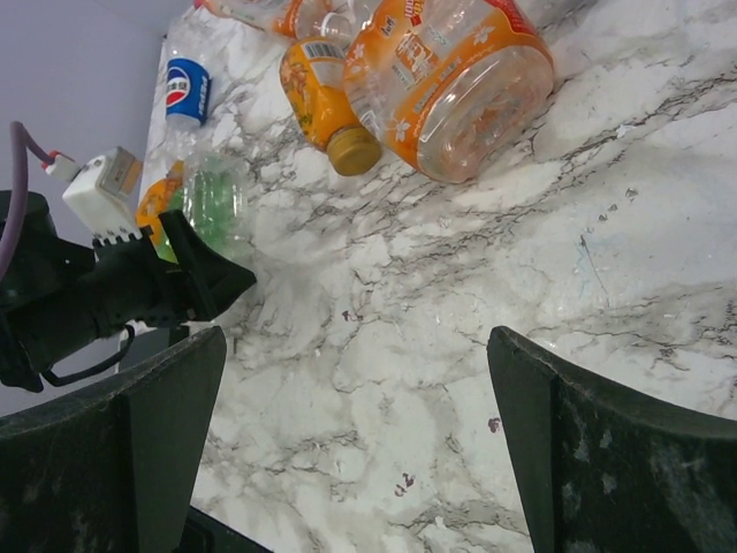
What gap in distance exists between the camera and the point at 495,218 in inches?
11.73

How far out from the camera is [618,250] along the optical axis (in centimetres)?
24.4

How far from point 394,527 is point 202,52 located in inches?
26.84

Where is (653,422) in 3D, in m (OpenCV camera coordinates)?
(0.044, 0.022, 0.069)

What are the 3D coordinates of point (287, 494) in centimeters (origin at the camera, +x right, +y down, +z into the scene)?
(-7.4, 18.8, 39.3)

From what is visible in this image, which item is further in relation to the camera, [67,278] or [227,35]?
[227,35]

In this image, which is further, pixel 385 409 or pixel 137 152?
pixel 137 152

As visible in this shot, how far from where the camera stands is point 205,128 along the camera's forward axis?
2.028 feet

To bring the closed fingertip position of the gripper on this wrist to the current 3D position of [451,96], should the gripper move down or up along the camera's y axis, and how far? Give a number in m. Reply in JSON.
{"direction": "up", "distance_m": 0.122}

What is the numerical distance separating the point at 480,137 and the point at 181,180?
405mm

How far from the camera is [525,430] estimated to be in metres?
0.114

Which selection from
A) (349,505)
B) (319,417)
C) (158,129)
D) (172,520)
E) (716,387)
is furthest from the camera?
(158,129)

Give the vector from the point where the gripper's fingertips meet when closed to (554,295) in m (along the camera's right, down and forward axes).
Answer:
(0.113, -0.010, 0.115)

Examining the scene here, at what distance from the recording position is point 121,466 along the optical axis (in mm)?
89

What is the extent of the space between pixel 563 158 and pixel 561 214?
0.035 metres

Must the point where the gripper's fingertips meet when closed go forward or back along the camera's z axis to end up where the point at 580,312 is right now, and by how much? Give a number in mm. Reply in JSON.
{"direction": "forward", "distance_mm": 104}

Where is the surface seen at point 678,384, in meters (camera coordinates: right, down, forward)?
(0.149, 0.051, 0.217)

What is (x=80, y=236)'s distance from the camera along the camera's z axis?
2.363ft

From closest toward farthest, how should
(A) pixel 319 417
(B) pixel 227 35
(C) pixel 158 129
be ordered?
(A) pixel 319 417, (B) pixel 227 35, (C) pixel 158 129

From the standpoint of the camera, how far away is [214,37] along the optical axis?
64.9 cm

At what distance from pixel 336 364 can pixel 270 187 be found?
21.7 cm

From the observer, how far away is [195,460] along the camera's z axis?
0.125 m

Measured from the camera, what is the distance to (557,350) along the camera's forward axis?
0.846ft

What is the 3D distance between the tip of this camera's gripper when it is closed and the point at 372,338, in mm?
207

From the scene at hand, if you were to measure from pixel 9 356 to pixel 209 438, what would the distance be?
0.246 meters

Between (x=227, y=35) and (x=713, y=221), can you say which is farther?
(x=227, y=35)

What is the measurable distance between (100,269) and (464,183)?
28.8 cm
